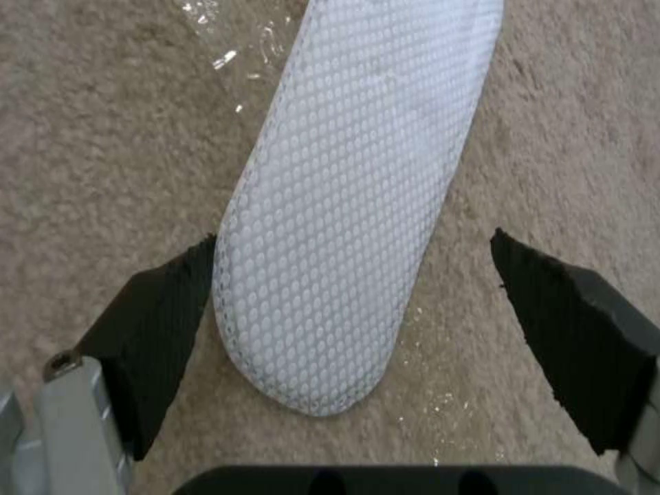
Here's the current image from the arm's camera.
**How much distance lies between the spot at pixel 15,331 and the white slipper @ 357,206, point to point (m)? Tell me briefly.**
About 0.111 meters.

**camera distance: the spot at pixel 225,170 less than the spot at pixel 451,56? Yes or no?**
Yes

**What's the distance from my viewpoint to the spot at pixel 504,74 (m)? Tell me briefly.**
Around 0.201 meters.

